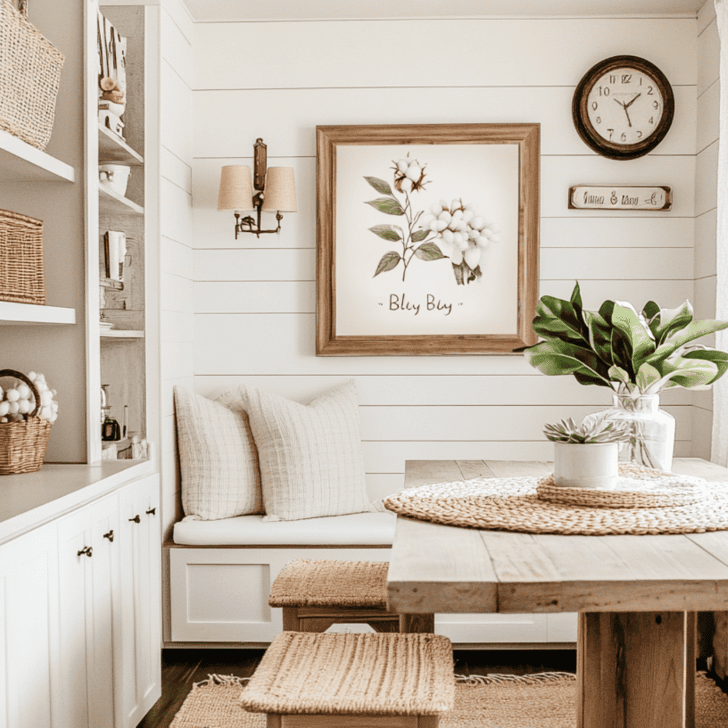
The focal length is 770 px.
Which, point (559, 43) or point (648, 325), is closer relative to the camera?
point (648, 325)

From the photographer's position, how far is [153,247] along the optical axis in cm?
268

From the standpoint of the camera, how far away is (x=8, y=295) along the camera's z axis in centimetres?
179

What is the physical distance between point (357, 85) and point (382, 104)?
128 mm

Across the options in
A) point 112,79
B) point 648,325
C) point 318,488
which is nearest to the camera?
point 648,325

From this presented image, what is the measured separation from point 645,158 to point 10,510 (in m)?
2.68

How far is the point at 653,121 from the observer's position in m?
3.10

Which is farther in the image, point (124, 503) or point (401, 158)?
point (401, 158)

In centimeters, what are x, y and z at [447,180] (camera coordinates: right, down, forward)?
(34, -74, 313)

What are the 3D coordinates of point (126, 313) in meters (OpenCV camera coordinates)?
(-0.83, -0.17, 2.67)

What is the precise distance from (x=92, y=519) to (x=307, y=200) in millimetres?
1750

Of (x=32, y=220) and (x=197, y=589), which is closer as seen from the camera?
(x=32, y=220)

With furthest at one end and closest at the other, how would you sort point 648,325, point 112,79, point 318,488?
point 318,488 → point 112,79 → point 648,325

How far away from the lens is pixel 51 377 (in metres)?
2.12

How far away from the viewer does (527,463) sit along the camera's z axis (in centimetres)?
223

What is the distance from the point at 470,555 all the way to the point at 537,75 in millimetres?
2490

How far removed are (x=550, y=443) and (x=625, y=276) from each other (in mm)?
749

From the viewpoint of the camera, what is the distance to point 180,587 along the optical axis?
9.25 feet

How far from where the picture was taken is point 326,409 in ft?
9.86

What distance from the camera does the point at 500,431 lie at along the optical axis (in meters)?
3.17

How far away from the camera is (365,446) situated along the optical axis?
3174mm

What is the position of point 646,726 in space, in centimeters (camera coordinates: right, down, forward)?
(46, 59, 125)

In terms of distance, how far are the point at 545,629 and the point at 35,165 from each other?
2.27 m
